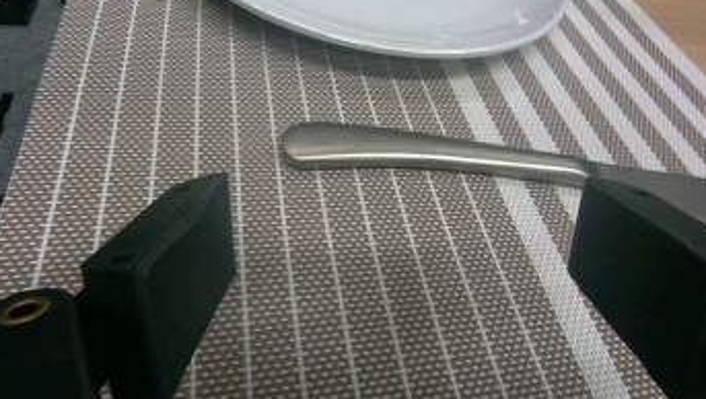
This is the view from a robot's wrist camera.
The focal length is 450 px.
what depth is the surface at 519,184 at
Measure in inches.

6.4 in.

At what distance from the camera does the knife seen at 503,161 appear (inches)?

6.3 in.

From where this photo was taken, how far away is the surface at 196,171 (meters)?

0.143 m.

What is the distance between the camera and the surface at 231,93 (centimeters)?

16.6 cm.

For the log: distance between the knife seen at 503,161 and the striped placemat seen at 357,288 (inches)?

2.9 in.

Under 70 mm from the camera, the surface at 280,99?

Nope.

